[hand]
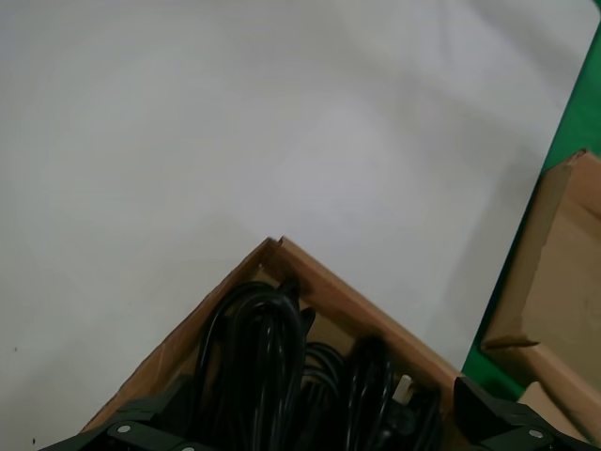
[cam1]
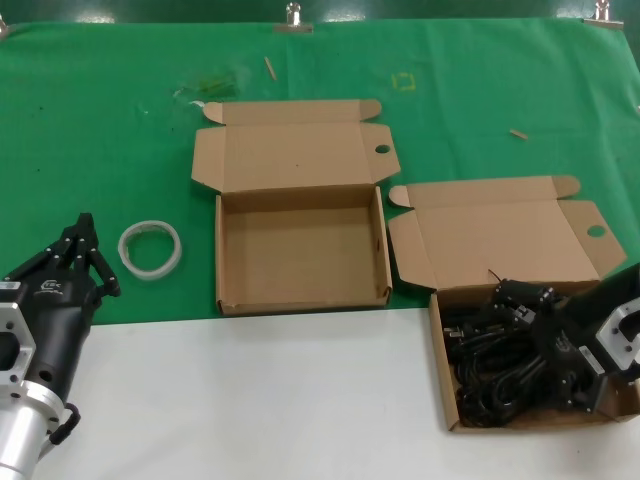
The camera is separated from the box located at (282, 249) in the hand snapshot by 9.4 inches.
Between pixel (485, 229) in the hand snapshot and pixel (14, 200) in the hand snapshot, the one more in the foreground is pixel (14, 200) in the hand snapshot.
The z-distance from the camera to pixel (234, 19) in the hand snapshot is 14.5 inches.
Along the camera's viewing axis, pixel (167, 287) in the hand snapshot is 10.0 inches out.
